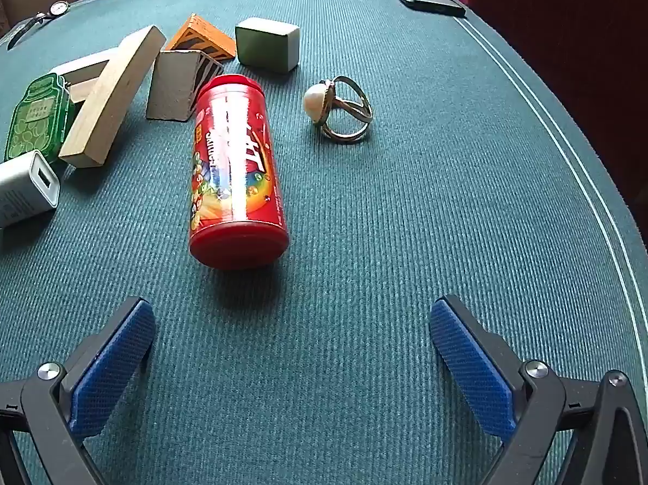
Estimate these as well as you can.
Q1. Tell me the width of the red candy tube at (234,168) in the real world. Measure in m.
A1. Around 0.031 m, I'd say.

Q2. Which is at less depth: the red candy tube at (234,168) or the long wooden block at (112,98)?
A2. The red candy tube sits closer.

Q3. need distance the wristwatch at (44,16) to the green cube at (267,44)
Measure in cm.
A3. Close to 44.8 cm.

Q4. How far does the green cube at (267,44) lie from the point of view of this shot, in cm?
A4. 19.7 cm or so.

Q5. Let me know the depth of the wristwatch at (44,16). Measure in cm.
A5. 35.4 cm from the camera.

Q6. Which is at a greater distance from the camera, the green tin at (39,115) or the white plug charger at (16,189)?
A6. The green tin lies farther out.

